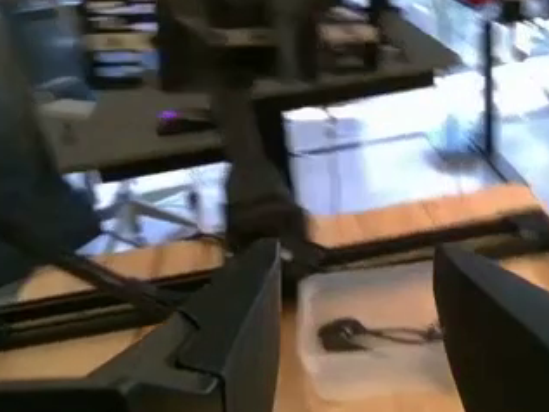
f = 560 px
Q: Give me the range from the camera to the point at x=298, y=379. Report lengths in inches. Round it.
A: 24 inches
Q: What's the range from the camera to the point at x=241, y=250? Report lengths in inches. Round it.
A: 27 inches
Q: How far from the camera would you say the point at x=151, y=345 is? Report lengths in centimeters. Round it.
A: 7 centimeters
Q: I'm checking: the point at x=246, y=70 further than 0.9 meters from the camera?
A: no
